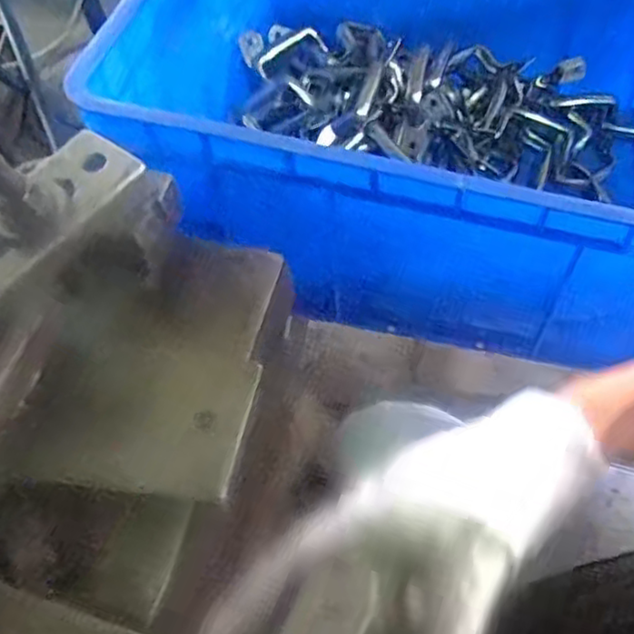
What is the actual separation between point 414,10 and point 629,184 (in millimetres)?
288

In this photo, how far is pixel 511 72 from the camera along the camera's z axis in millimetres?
673

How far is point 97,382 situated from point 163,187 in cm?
11.8

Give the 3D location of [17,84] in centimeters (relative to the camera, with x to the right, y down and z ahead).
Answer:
(-51.8, -41.8, 130.5)

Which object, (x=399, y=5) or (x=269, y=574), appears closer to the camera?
(x=269, y=574)

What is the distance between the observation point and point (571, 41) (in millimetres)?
650

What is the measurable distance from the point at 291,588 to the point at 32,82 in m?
1.310

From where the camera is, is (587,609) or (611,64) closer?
(587,609)

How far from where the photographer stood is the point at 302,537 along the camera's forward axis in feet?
0.764

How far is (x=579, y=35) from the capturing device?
2.097ft

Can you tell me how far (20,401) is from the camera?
37.8cm

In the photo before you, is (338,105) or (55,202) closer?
(55,202)

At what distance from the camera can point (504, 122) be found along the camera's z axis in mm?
648

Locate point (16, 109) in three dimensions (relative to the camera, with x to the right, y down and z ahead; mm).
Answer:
(-531, -381, 1336)

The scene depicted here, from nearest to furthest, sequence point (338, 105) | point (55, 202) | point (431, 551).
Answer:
point (431, 551)
point (55, 202)
point (338, 105)

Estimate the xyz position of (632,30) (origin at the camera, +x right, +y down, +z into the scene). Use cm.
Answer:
(30.8, -28.0, 60.9)

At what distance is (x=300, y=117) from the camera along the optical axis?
63.5 cm

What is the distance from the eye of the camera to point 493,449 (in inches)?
9.67

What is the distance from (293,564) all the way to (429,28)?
24.39 inches

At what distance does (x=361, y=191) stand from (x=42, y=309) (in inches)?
7.62

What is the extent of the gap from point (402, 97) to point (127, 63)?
0.236 meters

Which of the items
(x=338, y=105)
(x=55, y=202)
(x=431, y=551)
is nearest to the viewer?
(x=431, y=551)

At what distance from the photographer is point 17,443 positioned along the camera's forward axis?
1.216ft
